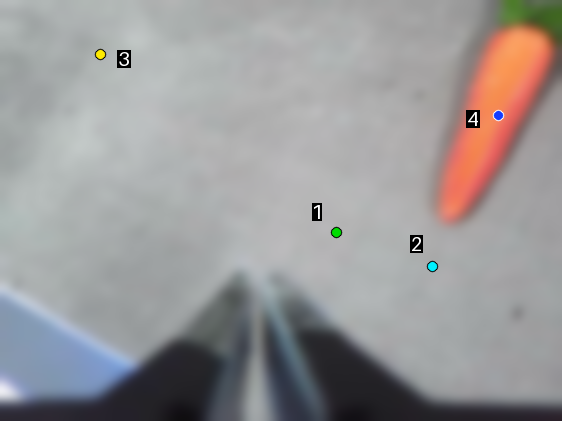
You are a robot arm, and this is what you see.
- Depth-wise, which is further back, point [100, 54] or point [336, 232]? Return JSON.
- {"result": "point [100, 54]"}
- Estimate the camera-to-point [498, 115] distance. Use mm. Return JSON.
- {"result_mm": 384}
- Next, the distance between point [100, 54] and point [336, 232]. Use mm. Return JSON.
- {"result_mm": 291}
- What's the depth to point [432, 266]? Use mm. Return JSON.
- {"result_mm": 383}
